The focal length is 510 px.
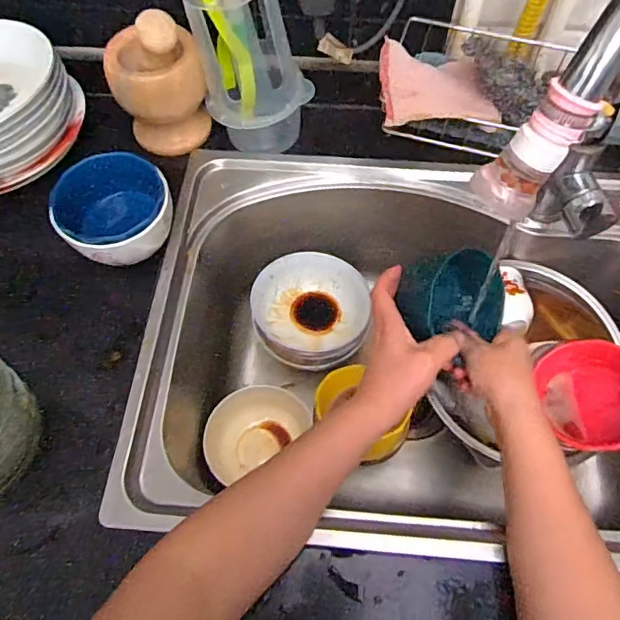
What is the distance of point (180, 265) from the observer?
551mm

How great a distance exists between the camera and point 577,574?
354 millimetres

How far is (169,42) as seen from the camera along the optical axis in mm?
495

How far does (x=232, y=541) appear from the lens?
355 mm

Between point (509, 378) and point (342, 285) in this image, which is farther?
point (342, 285)

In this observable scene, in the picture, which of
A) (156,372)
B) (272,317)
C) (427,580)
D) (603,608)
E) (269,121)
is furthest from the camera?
(272,317)

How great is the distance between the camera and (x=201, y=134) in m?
0.623

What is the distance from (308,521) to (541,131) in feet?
1.044

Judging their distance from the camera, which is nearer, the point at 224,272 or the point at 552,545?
the point at 552,545

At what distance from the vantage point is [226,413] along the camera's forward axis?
2.102ft

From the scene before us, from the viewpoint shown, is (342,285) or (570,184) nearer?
(570,184)

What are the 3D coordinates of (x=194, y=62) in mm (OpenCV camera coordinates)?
(-122, -262, 544)

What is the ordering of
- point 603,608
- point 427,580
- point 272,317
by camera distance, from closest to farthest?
point 603,608 < point 427,580 < point 272,317

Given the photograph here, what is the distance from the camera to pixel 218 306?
1.967 ft

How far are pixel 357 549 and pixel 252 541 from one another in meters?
0.101

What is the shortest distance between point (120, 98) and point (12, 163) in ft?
0.438

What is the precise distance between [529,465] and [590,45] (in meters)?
0.290

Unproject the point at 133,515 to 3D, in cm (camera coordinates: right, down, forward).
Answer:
(-15.0, 17.4, 43.5)

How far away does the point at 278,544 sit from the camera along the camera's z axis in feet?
1.257

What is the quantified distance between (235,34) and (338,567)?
1.604ft

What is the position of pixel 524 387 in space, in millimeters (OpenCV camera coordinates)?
(180, 65, 428)

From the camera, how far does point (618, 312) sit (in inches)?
23.40

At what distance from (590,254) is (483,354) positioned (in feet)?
0.860
